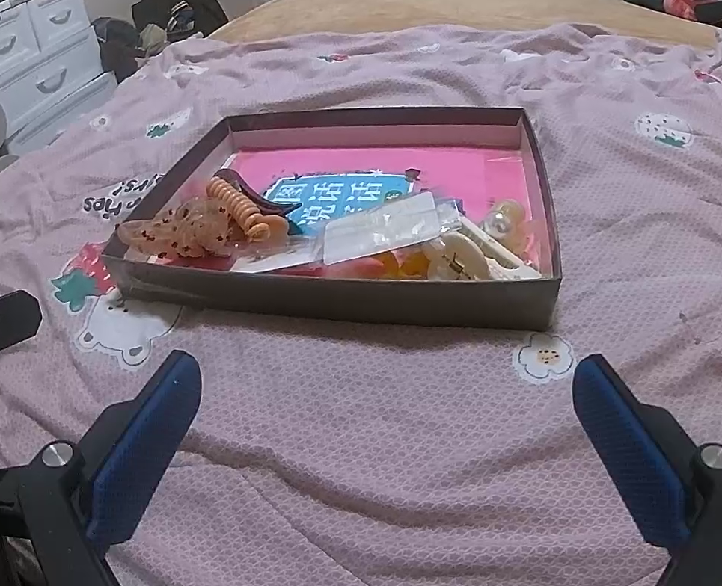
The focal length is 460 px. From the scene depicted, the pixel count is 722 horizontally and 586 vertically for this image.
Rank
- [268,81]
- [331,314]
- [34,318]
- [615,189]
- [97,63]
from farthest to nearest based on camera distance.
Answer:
[97,63] > [268,81] > [615,189] > [331,314] > [34,318]

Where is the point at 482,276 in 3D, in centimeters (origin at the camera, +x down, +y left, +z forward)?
(-0.8, -6.5, 24.1)

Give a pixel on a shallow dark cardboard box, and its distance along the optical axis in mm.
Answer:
(332, 303), 263 mm

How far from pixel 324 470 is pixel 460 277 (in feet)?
0.413

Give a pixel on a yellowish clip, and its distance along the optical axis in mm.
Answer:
[459, 260], 248 mm

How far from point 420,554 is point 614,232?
248 mm

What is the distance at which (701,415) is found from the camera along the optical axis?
18.1cm

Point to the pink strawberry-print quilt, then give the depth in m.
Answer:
(654, 226), 0.282 m

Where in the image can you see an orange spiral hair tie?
[235,204]

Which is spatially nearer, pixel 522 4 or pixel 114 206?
pixel 114 206

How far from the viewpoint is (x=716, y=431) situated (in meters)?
0.171

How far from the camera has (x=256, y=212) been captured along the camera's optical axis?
1.047 feet

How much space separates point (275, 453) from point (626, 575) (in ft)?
0.543

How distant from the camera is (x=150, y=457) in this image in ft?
0.279

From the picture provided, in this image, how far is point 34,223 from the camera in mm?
424

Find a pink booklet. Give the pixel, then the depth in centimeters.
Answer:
(392,163), 40.0 centimeters

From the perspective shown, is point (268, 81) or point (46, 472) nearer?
point (46, 472)

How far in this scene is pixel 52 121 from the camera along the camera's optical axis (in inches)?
48.00

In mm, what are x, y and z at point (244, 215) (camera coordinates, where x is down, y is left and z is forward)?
(-53, 83, 314)

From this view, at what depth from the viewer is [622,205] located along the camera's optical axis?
0.992ft

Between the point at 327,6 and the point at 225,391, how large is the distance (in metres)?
1.194

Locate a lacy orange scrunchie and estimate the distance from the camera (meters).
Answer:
(182,230), 0.298 meters

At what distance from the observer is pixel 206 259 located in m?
0.321
